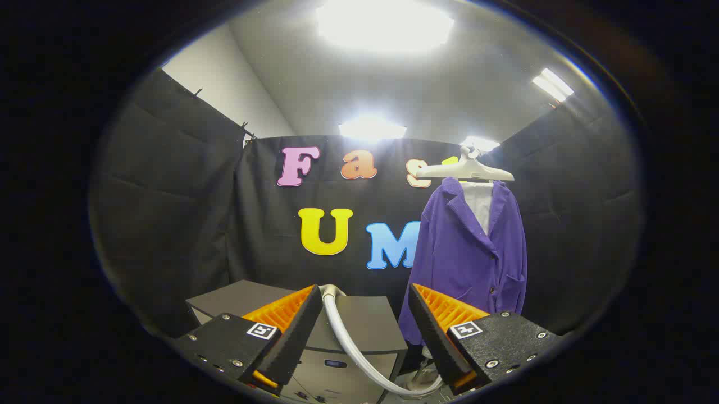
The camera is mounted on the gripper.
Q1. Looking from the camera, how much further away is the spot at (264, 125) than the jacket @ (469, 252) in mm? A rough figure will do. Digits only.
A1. 1325

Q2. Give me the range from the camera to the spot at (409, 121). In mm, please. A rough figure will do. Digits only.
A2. 2931

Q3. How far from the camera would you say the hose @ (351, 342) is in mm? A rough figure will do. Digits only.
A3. 227

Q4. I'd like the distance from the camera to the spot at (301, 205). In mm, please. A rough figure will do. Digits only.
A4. 1070

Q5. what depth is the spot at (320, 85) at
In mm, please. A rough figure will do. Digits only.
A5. 1844

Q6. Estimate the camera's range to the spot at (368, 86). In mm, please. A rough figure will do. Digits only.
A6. 1970

